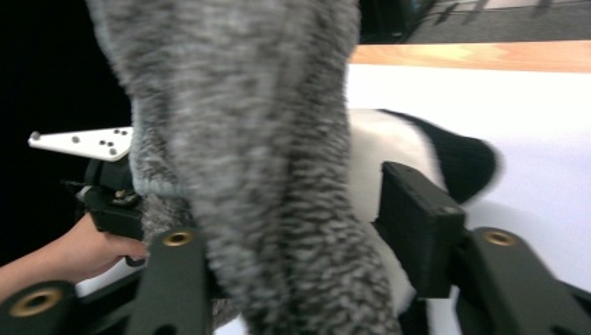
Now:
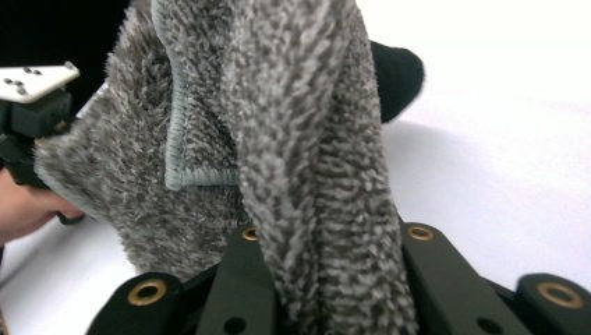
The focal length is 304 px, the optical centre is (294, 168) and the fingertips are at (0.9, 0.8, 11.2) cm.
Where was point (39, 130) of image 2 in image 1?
[121, 184]
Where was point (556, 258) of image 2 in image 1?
out of view
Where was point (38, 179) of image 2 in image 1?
[117, 227]
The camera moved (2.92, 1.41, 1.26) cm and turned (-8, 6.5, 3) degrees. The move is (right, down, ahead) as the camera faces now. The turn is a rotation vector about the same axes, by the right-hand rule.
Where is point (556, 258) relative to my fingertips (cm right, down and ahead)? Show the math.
Same point in image 1: out of view, so can't triangulate
Estimated depth ≈ 16.5 cm
Right of the camera ≈ 14.4 cm
Down from the camera ≈ 5.0 cm
Offset = (right, down, depth) − fingertips = (14.4, 5.0, 16.5) − (0.9, 0.8, 11.2) = (13.5, 4.2, 5.3) cm
Between the fingers? no
